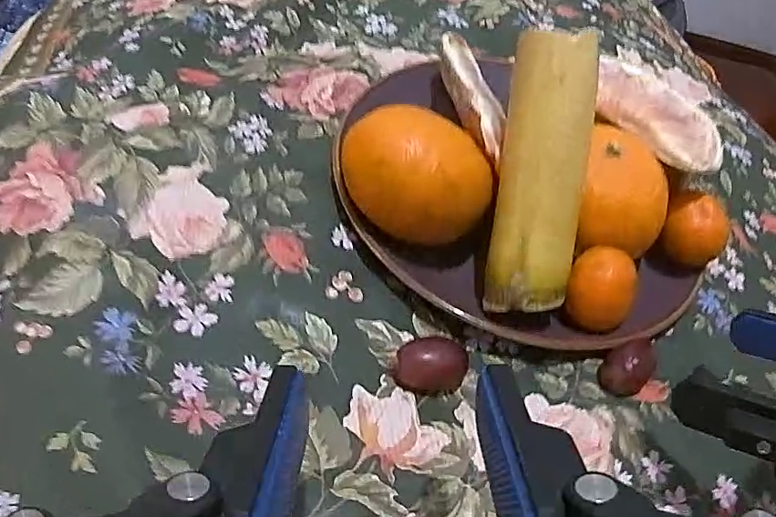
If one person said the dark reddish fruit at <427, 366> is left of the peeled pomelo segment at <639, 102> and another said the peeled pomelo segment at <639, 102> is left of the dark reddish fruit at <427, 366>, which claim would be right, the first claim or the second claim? The first claim
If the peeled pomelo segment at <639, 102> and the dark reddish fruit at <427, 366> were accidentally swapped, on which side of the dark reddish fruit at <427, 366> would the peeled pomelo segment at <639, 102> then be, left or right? Left
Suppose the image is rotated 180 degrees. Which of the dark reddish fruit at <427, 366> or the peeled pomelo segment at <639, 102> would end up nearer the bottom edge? The peeled pomelo segment
